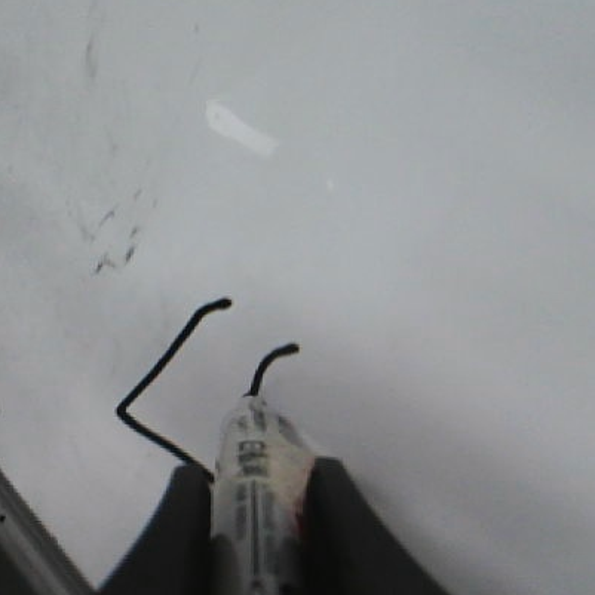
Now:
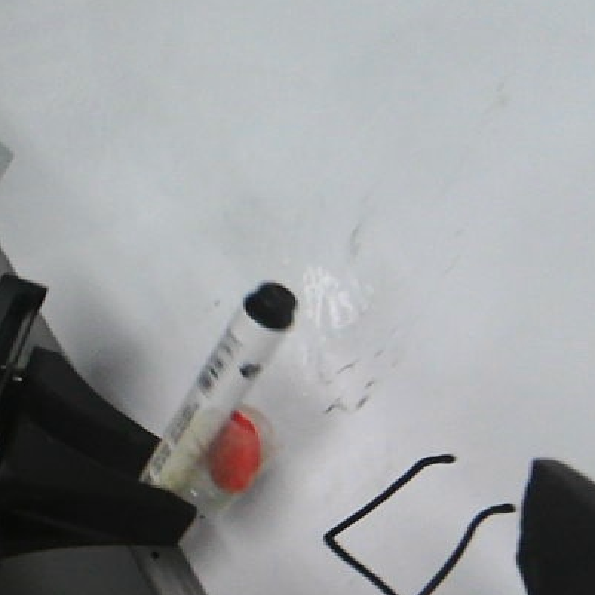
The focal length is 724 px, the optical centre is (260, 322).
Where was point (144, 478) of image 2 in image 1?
moved
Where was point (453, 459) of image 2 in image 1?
[229, 302]
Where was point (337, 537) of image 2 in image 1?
[128, 409]
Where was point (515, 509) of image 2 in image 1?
[294, 345]
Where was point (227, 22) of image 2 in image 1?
out of view
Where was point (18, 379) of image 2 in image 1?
moved
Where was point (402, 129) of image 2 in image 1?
out of view
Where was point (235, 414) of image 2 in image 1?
moved
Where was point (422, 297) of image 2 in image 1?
[171, 116]
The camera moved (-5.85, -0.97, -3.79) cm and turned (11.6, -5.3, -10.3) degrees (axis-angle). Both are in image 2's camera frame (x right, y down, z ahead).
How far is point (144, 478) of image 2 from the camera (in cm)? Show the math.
In image 1: it moved, so can't triangulate
Depth by eye ≈ 25.0 cm
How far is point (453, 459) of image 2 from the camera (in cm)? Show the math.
In image 1: (229, 302)
Lens distortion: small
Corrected for the turn = (229, 302) rotated by (-11.6, 5.3, 10.3) degrees = (287, 450)
Disparity in x = 287 - 453 = -166 px
Pixels from centre = 287 - 260 = 27 px
Depth = (focal length * move right - pixels from centre * move ahead) / disparity = (724 * (-5.85) - 27 * (-3.79)) / (-166) = (-4235.4 - (-102.33)) / (-166) = -4133.07 / (-166) = 24.9 cm
